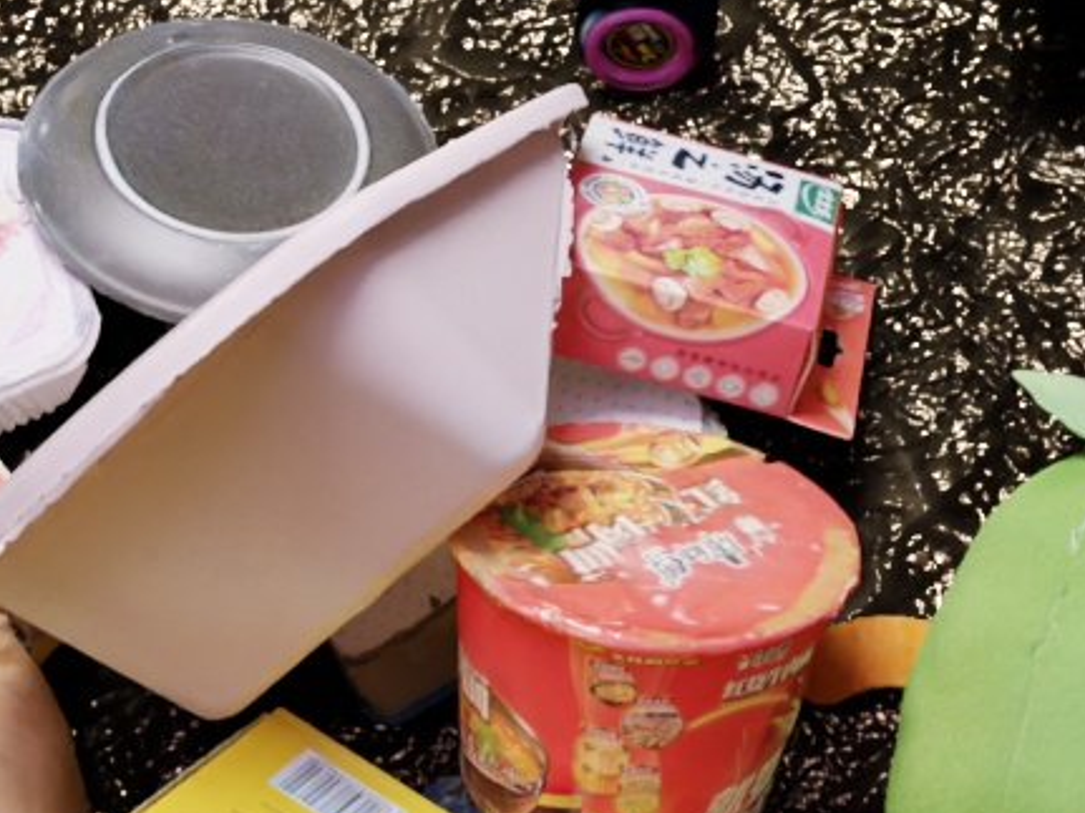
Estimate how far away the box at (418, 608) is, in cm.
87.2
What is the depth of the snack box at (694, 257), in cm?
86.1
